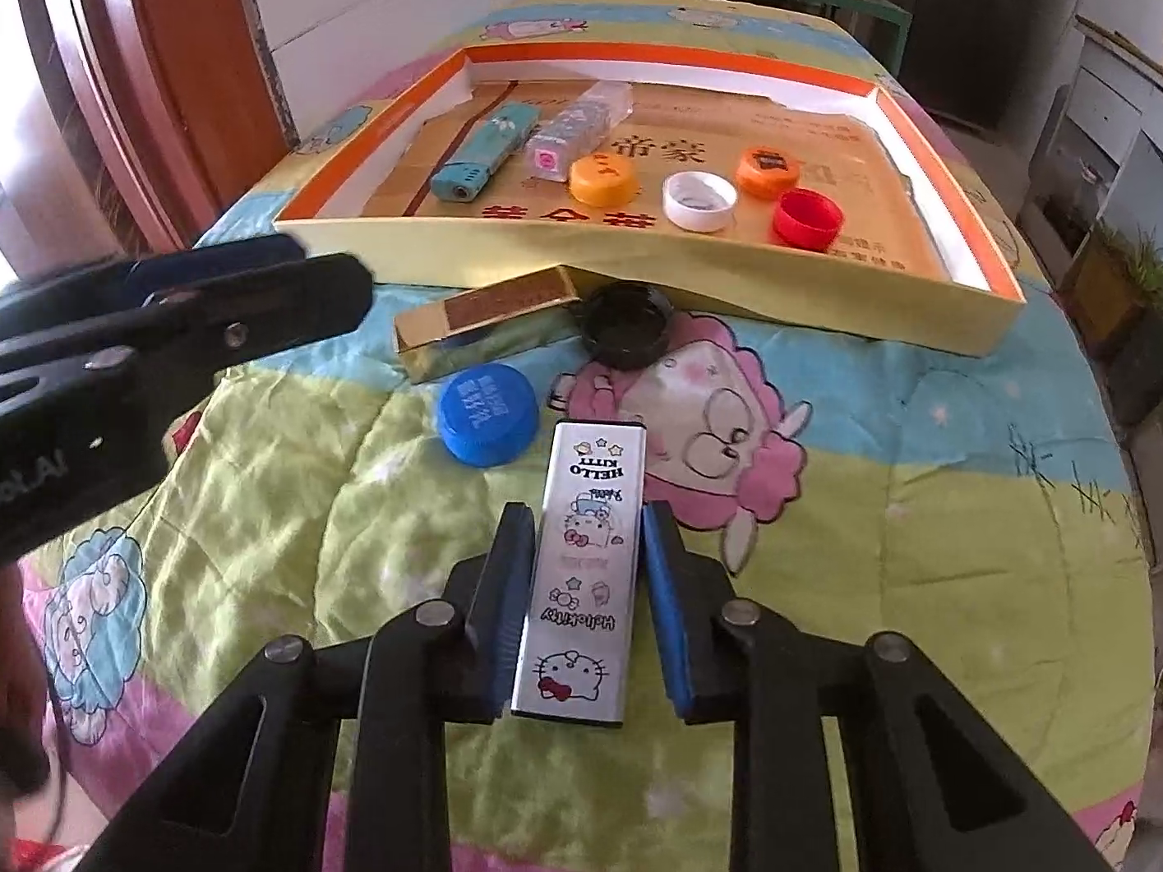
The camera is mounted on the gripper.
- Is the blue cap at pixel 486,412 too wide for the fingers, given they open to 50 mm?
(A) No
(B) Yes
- (A)
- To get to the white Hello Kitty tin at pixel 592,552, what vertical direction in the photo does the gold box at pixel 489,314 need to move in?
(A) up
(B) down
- (B)
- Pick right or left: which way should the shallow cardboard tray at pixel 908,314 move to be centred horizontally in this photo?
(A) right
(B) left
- (B)
